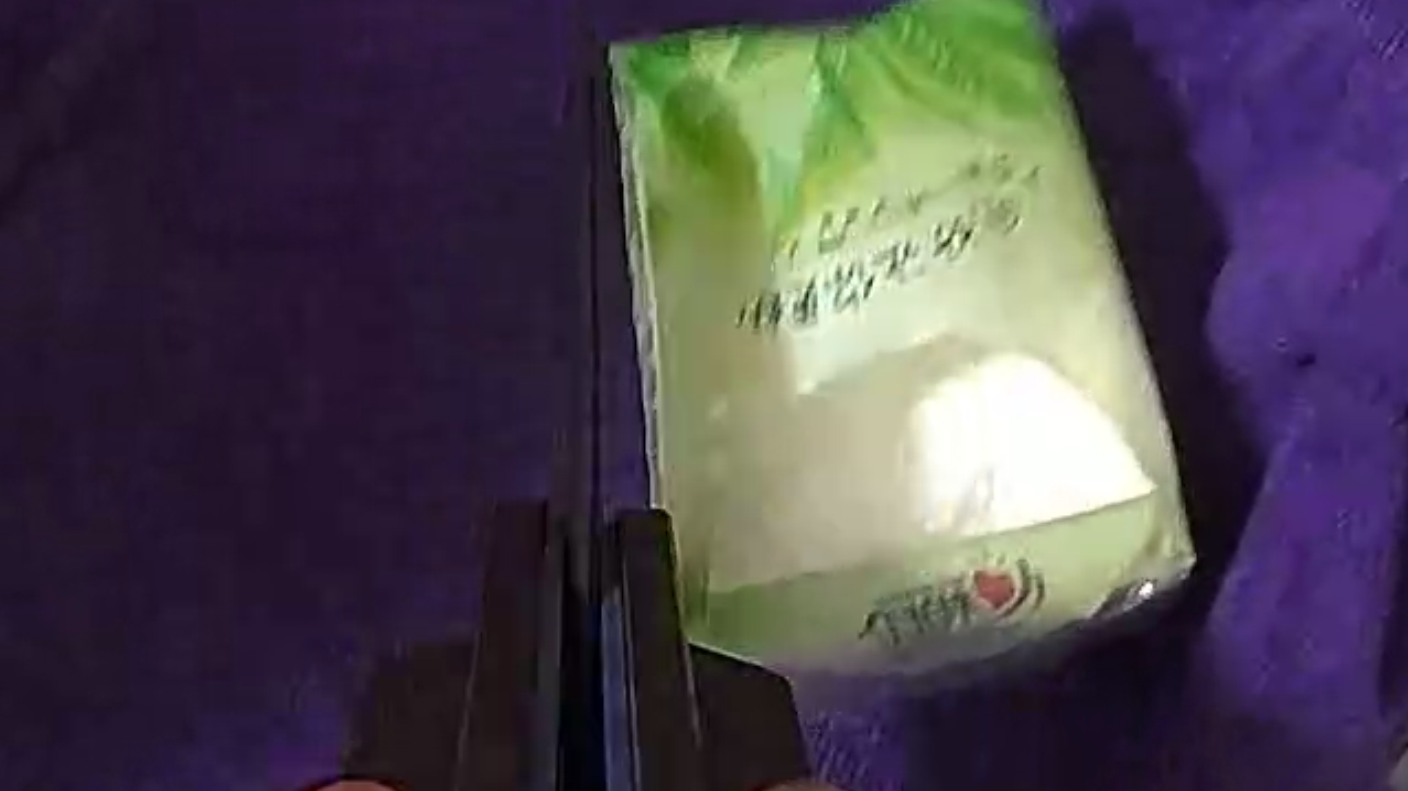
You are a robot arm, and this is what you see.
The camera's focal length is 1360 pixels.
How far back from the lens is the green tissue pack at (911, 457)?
About 12.7 centimetres from the camera.
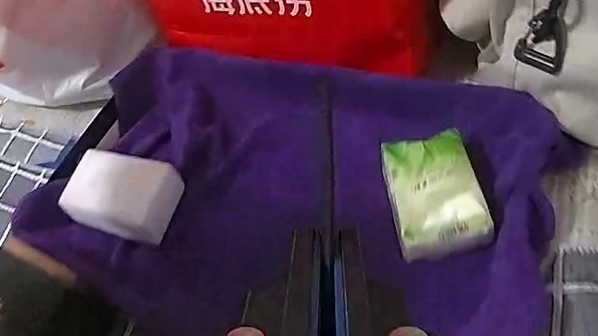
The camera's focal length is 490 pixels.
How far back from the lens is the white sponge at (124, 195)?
About 30.3 centimetres from the camera.
